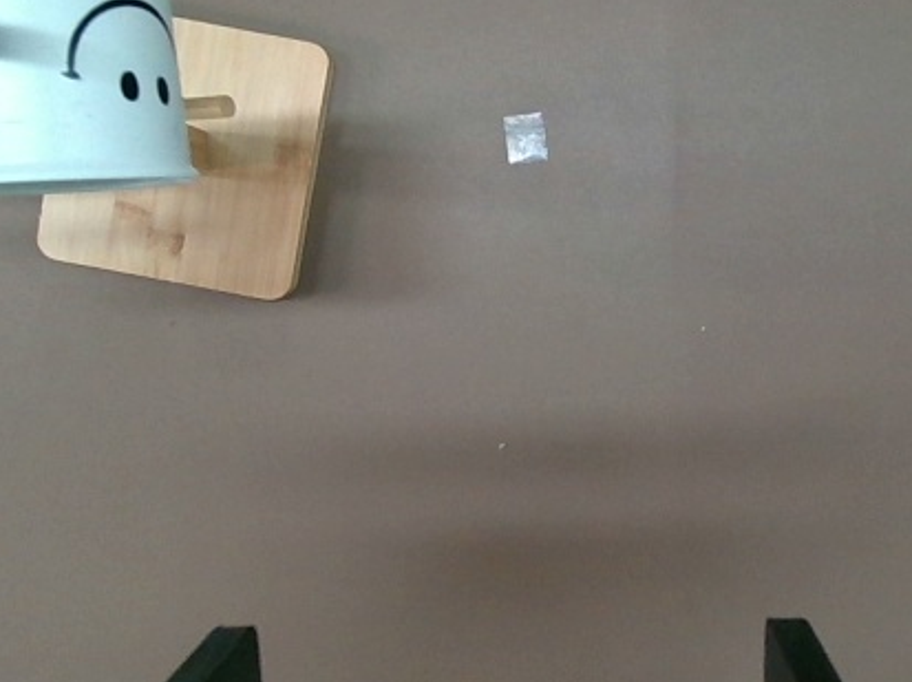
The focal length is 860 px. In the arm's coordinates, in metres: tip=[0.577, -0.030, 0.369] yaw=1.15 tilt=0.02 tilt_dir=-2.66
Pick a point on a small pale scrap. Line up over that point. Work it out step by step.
Small pale scrap: at (524, 140)
Going straight down, the gripper lands at: (566, 372)
Offset right in the image ≈ -0.023 m
Offset up in the image ≈ 0.145 m
Image right, in the arm's axes = (cos(yaw), sin(yaw)) = (cos(1.15), sin(1.15)) = (0.408, 0.913)
Image up, in the arm's axes = (-sin(yaw), cos(yaw)) = (-0.913, 0.408)
Move = offset right * image right + offset up * image up = -0.023 * (0.408, 0.913) + 0.145 * (-0.913, 0.408) = (-0.142, 0.038) m
Goal = tip + move = (0.577, -0.030) + (-0.142, 0.038) = (0.435, 0.008) m
Length of the move = sqrt((-0.142)^2 + 0.038^2) = 0.147 m
Lined up already (within 0.02 m)? 0.147 >= 0.02, so no
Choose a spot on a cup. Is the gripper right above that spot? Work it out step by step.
Cup: at (25, 45)
Going straight down, the gripper lands at: (566, 372)
Offset right in the image ≈ -0.150 m
Offset up in the image ≈ 0.139 m
Image right, in the arm's axes = (cos(yaw), sin(yaw)) = (cos(1.15), sin(1.15)) = (0.408, 0.913)
Image up, in the arm's axes = (-sin(yaw), cos(yaw)) = (-0.913, 0.408)
Move = offset right * image right + offset up * image up = -0.150 * (0.408, 0.913) + 0.139 * (-0.913, 0.408) = (-0.188, -0.080) m
Goal = tip + move = (0.577, -0.030) + (-0.188, -0.080) = (0.389, -0.110) m
Length of the move = sqrt((-0.188)^2 + (-0.080)^2) = 0.204 m
Lined up (within 0.02 m)? 0.204 >= 0.02, so no
